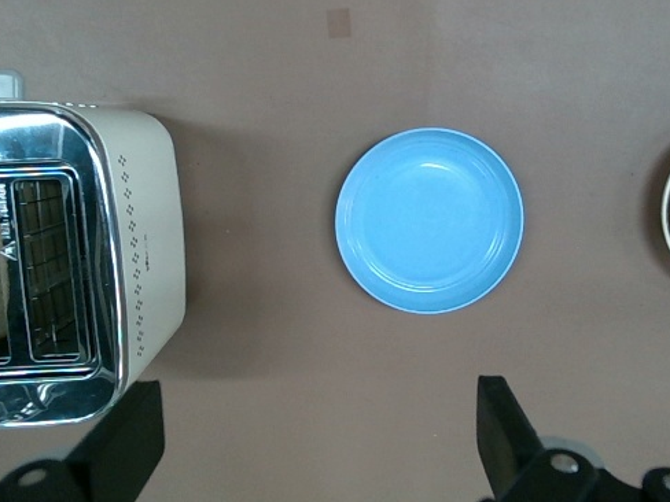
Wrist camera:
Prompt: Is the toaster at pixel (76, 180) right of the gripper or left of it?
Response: Looks like left.

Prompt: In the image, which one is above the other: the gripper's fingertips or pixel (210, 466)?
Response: In the image, the gripper's fingertips are above pixel (210, 466).

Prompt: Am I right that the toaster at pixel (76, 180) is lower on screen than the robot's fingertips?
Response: No.

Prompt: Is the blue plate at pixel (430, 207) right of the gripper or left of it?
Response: Looks like right.

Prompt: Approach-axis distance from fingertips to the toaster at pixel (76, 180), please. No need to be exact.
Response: Approximately 23 cm.

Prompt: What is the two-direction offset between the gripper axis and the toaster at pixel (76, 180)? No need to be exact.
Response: Move the gripper 20 cm to the left and 5 cm up.

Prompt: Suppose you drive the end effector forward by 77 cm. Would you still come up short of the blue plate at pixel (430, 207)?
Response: No.

